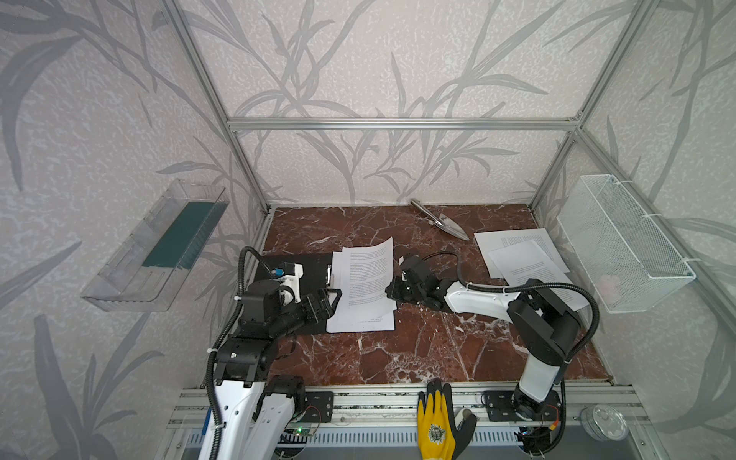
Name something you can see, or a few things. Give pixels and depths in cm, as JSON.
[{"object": "aluminium frame post", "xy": [257, 190], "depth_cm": 117.4}, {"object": "green circuit board", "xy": [301, 431], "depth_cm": 72.2}, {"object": "yellow black work glove", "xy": [439, 437], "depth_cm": 69.4}, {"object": "silver metal trowel", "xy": [441, 220], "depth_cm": 117.6}]
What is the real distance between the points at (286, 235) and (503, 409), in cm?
93.2
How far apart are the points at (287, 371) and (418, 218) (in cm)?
73.1
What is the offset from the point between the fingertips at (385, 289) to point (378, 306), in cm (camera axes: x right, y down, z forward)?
-2.3, 5.9, 2.7
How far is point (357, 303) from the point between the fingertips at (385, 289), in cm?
11.1
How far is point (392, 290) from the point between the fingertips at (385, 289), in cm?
11.1
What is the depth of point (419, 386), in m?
0.805
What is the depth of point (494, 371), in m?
0.822
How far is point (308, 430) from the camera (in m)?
0.720
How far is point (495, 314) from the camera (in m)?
0.567
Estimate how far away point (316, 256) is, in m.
1.081
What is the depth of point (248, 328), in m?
0.510
